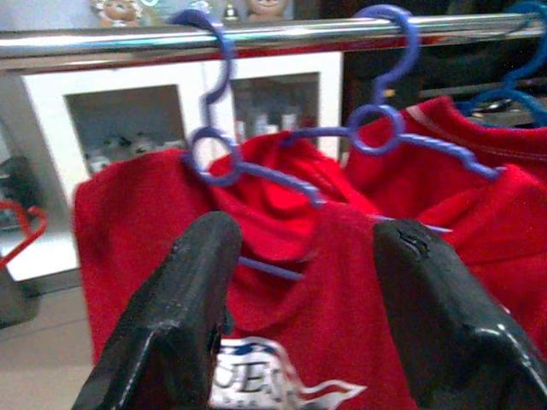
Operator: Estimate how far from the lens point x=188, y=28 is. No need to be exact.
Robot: 0.18 metres
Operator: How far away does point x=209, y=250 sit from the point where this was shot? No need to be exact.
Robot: 0.08 metres
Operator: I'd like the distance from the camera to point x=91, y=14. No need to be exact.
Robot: 0.89 metres
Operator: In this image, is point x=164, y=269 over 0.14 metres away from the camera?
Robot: No
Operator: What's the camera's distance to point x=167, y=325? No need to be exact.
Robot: 0.06 metres
